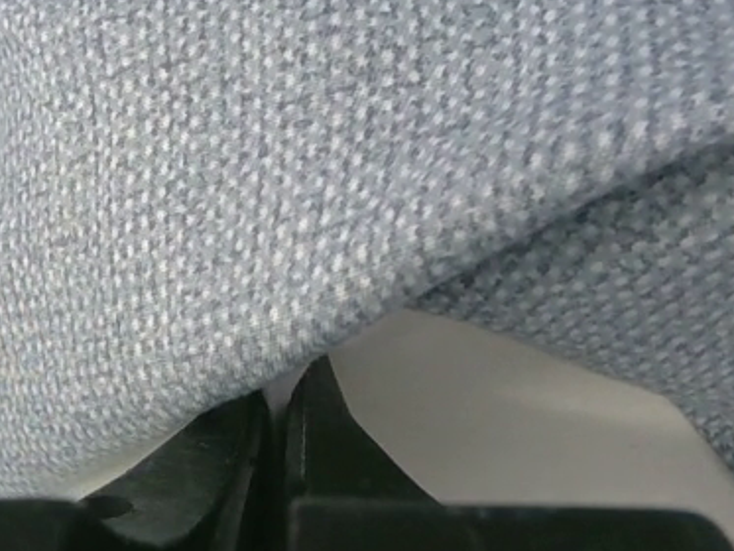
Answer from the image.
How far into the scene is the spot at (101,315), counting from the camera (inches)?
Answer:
3.9
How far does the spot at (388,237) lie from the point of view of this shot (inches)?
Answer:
3.3
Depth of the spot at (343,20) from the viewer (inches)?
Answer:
3.4
